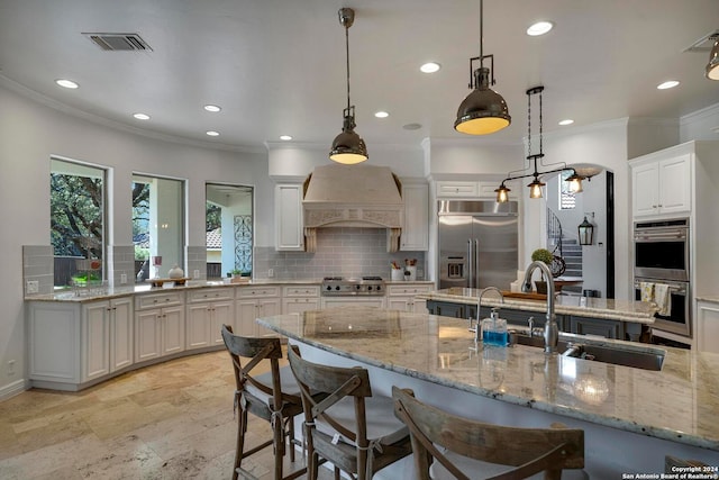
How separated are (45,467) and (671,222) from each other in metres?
5.93

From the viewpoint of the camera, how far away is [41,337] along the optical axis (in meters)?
3.76

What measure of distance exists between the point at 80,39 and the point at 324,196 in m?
3.28

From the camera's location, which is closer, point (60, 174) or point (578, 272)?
point (60, 174)

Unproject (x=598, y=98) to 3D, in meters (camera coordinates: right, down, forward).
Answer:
(2.51, -1.49, 3.95)

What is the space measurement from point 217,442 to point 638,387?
270 centimetres

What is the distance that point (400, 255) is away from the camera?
6156 mm

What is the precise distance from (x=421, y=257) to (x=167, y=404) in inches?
159

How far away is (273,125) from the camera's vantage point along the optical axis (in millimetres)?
4848

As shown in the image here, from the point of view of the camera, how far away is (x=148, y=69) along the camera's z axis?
3252mm

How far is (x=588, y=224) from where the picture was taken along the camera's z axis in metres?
8.41

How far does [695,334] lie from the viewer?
12.4 feet

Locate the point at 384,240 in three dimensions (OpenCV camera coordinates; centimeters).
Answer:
(41, 0, 613)

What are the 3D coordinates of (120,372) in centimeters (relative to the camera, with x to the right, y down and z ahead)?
(-271, 151, 426)

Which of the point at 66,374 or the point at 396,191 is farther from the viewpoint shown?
the point at 396,191

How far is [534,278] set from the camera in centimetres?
523

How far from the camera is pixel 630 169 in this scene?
14.8ft

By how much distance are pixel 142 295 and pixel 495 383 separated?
4.30 metres

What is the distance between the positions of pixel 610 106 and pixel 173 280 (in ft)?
19.0

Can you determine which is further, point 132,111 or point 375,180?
point 375,180

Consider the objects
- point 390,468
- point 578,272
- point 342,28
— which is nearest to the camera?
point 390,468

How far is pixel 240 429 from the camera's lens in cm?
212

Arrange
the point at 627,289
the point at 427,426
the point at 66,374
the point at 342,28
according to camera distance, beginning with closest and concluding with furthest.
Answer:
the point at 427,426
the point at 342,28
the point at 66,374
the point at 627,289
